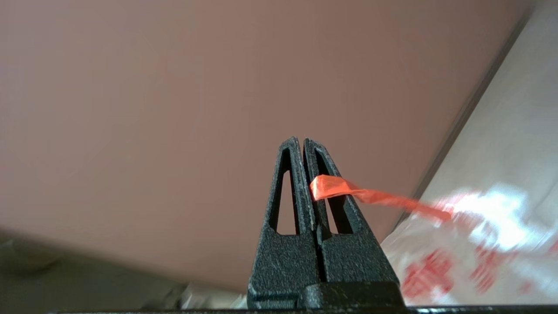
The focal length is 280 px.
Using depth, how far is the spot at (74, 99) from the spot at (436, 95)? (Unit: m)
roughly 1.023 metres
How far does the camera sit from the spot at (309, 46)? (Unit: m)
Roughly 0.741 metres from the viewpoint.
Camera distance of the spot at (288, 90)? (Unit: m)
0.764 metres from the camera.
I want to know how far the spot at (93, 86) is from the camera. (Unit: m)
Roughly 0.653 metres from the viewpoint.
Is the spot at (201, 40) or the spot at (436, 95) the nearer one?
Going with the spot at (201, 40).
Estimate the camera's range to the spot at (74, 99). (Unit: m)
Roughly 0.654 metres from the viewpoint.
